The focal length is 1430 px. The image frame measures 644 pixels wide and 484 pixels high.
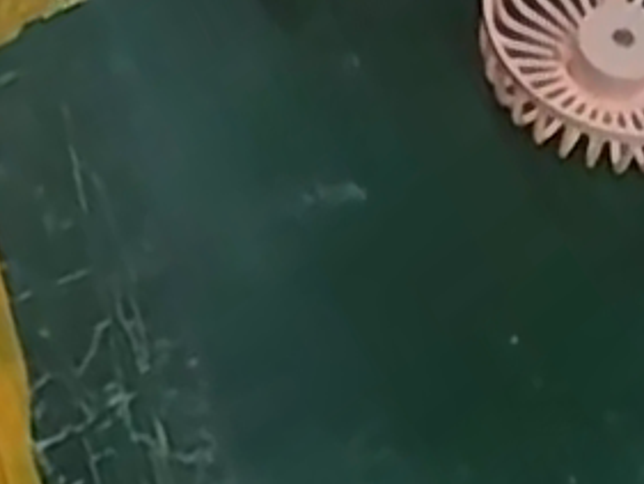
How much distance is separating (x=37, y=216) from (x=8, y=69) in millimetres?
54

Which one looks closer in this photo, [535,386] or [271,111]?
[535,386]

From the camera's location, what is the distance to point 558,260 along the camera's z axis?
1.389ft

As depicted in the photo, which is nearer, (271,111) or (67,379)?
(67,379)

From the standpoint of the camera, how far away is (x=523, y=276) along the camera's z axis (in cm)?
42.2

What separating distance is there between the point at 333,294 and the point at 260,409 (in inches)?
1.60

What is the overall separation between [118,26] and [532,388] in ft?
0.58

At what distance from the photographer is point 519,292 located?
1.379ft

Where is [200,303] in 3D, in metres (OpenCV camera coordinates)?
(-0.035, 0.018, 0.412)

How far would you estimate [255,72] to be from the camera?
0.46m

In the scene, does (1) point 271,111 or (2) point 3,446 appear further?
(1) point 271,111

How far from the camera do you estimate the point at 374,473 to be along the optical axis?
390 mm

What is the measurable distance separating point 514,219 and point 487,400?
0.06m

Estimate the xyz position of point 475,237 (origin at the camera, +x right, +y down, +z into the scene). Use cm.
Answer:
(4.6, -0.1, 42.8)

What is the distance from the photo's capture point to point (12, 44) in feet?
1.49

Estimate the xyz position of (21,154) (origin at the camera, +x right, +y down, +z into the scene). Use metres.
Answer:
(-0.091, -0.026, 0.434)

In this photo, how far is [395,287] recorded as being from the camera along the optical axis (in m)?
0.42

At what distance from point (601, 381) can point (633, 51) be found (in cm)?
10.5

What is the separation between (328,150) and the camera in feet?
1.45

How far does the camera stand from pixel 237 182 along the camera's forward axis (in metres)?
0.43

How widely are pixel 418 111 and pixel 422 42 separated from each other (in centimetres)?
2.6
